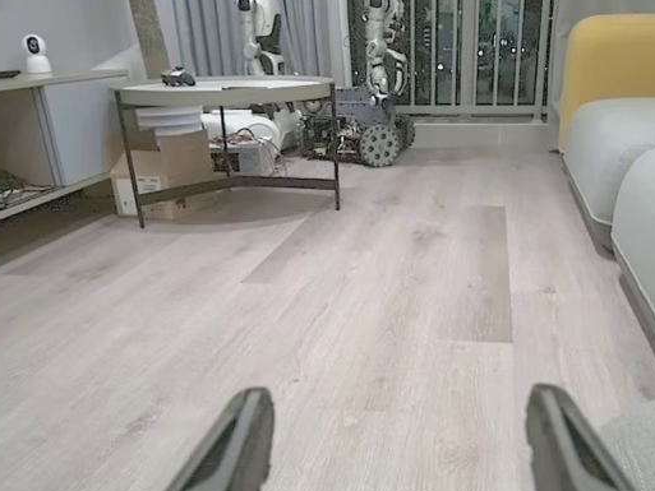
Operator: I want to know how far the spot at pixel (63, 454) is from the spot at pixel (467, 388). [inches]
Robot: 27.7 in
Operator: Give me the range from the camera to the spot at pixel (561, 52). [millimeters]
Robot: 3451 mm
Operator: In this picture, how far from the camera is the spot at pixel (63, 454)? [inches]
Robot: 42.0 in
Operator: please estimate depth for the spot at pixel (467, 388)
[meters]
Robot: 1.159 m
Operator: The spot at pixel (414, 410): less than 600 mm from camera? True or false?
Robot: false
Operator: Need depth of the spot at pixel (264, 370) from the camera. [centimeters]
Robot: 128.7 cm
